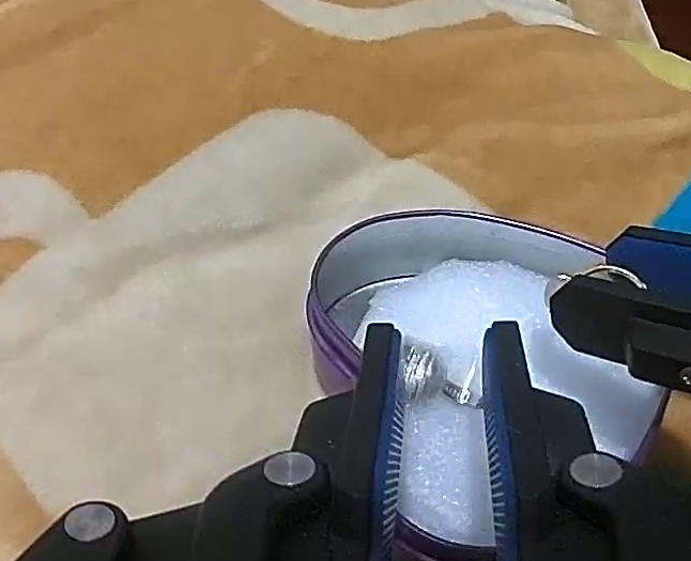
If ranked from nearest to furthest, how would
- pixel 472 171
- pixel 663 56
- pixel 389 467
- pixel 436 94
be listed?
pixel 389 467, pixel 472 171, pixel 436 94, pixel 663 56

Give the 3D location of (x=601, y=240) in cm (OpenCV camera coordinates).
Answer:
(8.9, -1.2, 21.7)

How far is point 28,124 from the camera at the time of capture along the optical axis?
20.6cm

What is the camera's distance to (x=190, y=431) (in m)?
0.17

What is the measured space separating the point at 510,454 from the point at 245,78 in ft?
0.60

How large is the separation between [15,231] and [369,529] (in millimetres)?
167

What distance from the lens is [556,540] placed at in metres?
0.07

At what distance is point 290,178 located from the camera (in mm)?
222

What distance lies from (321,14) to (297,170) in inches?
3.10

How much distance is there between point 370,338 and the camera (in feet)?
0.39

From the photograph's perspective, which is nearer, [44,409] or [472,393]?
[472,393]

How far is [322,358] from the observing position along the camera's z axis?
0.552ft

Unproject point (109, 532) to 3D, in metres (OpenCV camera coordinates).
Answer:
(-0.030, 0.032, 0.075)

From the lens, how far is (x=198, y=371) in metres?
0.18

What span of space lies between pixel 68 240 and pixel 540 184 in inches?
6.44

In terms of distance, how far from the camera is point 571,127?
0.24 metres

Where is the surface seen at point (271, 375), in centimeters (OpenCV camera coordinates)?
(-2.2, 2.7, 18.7)

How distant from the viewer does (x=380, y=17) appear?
0.866 feet

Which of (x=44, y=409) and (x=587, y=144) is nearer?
(x=44, y=409)

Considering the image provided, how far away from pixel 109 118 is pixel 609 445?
18.4 centimetres

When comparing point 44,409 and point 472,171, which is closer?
point 44,409

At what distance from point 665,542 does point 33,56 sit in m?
0.24

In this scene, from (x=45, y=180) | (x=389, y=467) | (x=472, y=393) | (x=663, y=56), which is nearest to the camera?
(x=389, y=467)
